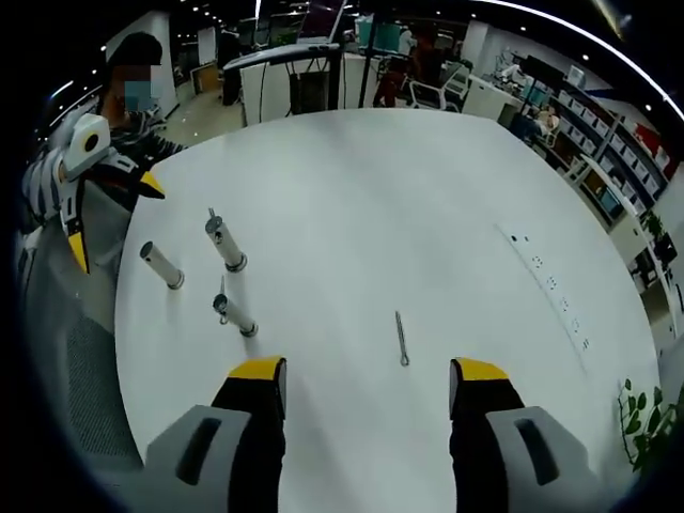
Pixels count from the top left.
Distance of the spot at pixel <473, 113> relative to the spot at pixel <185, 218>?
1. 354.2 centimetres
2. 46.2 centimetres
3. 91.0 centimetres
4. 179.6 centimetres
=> 1.
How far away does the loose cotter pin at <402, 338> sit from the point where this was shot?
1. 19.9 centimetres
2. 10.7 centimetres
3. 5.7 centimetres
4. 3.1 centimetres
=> 1.
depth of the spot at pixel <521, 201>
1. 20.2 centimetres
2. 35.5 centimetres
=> 2.
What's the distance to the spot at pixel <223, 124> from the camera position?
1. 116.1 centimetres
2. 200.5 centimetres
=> 2.
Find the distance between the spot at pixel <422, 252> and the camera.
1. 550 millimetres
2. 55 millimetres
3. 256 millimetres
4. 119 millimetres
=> 3.
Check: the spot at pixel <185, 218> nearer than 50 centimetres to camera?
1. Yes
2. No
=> 1.
